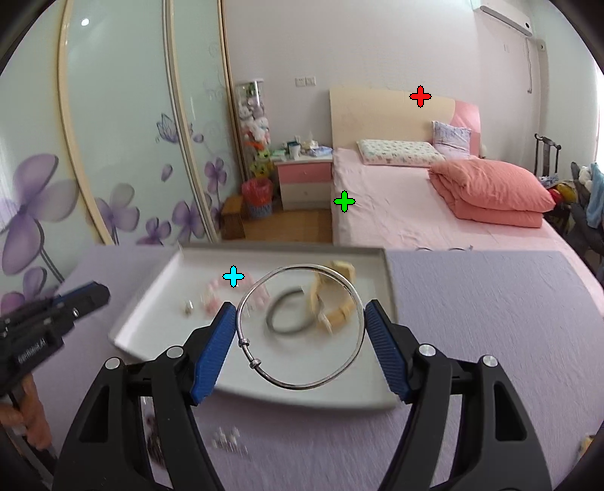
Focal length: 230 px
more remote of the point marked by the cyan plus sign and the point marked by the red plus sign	the point marked by the red plus sign
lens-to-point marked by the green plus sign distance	1.17 m
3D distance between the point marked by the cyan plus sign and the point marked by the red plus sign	2.15 m
